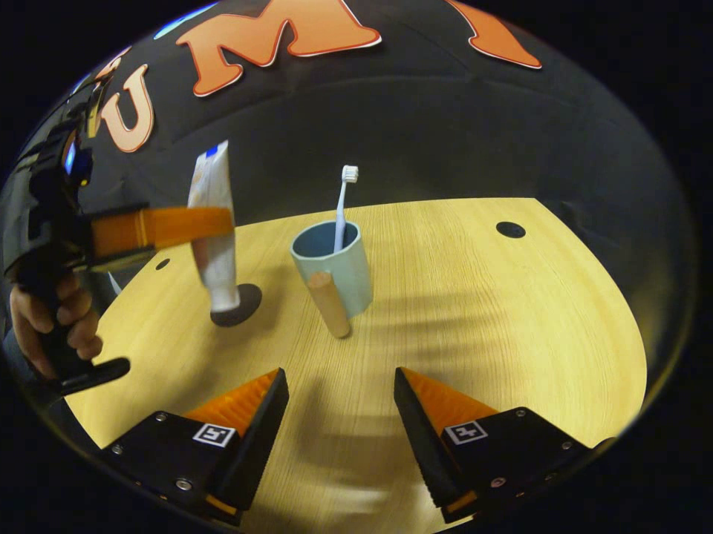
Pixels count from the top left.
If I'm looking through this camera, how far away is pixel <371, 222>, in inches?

16.8 in

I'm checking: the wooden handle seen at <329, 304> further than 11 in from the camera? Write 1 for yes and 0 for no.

0

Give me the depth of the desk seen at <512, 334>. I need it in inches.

7.9 in

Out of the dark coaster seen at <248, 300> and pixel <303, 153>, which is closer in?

the dark coaster seen at <248, 300>

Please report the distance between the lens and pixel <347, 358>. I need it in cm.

22.3 cm

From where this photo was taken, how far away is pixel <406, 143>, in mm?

355 mm

